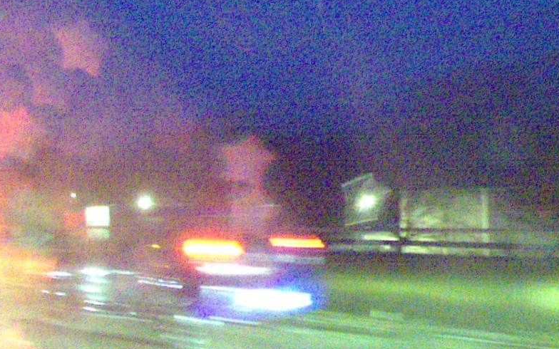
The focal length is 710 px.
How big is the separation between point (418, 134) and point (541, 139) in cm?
751

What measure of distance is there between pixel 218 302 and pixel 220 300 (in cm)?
6

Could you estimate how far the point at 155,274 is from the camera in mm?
7766

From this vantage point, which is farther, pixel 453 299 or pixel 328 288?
pixel 453 299

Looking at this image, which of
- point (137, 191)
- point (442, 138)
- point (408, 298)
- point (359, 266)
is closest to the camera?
point (408, 298)

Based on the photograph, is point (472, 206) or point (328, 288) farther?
point (472, 206)

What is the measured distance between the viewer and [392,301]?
8.88 m

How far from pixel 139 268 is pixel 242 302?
1.62 metres

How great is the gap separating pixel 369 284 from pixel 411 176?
114 feet

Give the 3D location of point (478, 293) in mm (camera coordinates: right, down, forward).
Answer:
(2308, 1346, 8142)

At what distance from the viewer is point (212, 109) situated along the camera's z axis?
5795 cm

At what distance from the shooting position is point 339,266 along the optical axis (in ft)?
27.0

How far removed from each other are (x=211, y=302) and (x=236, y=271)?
0.43 metres

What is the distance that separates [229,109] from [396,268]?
4960 centimetres

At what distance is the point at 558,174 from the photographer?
33.4 metres

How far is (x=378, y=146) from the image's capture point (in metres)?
43.9

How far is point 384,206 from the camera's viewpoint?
43396 mm

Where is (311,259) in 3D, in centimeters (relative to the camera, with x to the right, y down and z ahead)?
(35, 89, 760)

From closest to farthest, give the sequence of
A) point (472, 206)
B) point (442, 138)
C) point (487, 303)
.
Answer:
1. point (487, 303)
2. point (442, 138)
3. point (472, 206)

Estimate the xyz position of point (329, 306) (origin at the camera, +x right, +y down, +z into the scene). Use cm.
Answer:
(54, 138, 760)

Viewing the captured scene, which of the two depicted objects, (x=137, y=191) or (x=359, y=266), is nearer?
(x=359, y=266)

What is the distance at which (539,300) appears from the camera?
766 centimetres

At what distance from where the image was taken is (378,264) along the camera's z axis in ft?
30.0
